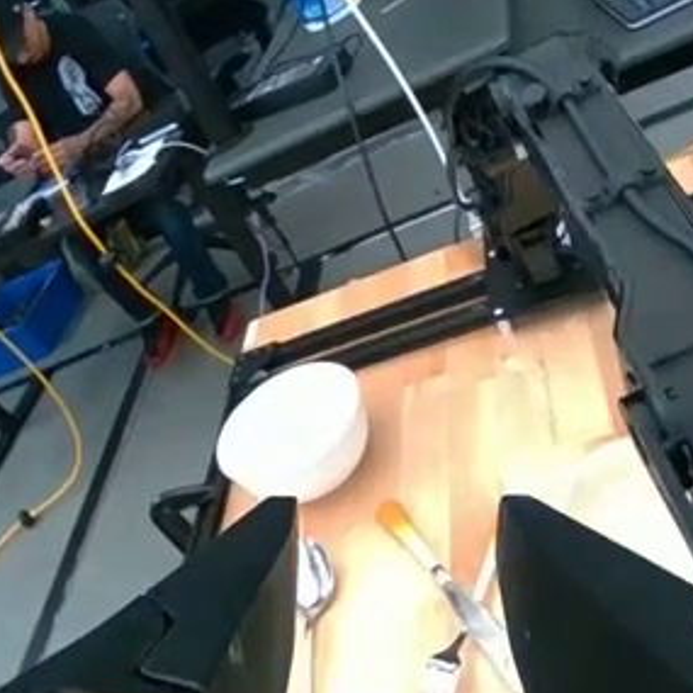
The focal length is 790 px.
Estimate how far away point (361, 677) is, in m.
0.587
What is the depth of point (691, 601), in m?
0.073
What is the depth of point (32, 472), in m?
2.931
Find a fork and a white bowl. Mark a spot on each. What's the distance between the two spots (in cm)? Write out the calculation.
Fork: at (438, 677), depth ~ 53.3 cm
White bowl: at (293, 434), depth ~ 76.2 cm
Difference across the image ~ 18.7 cm
Depth difference = 76.2 - 53.3 = 22.9 cm
Total distance = sqrt(difference across the image**2 + depth difference**2) = sqrt(18.7**2 + 22.9**2) = 29.6 cm
